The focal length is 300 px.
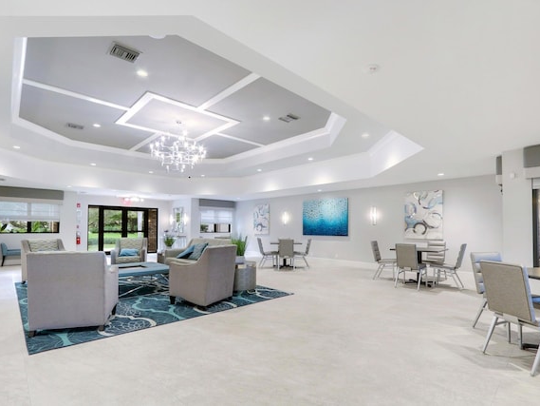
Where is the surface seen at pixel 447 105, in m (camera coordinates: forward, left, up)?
(3.43, -2.03, 1.12)

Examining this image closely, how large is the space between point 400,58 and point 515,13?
2.47 feet

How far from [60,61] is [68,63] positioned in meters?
0.10

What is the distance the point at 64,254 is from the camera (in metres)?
3.54

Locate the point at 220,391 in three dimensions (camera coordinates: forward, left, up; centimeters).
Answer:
(237, 39, -148)

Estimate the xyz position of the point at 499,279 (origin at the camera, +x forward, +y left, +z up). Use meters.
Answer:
(2.93, -2.24, -0.74)

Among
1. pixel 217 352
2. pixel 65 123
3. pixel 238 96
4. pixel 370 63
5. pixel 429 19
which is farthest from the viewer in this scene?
pixel 65 123

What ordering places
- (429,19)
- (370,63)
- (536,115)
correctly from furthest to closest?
(536,115), (370,63), (429,19)

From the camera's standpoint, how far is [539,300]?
139 inches

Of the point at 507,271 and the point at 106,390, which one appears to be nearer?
the point at 106,390

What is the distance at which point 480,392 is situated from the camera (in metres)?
2.39

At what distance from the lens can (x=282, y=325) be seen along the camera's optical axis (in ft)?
13.0

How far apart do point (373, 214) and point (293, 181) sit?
2.80 m

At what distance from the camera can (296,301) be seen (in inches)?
204

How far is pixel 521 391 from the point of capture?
2.41 meters

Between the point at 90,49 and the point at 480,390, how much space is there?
542 cm

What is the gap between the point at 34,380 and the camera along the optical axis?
251 centimetres

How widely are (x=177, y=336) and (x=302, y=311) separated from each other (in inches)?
75.2

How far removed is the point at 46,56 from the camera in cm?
397

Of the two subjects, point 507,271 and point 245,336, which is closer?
point 507,271

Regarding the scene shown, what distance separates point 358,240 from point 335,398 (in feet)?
26.6

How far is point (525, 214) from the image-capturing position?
512 centimetres

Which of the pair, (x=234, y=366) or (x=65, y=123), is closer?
(x=234, y=366)
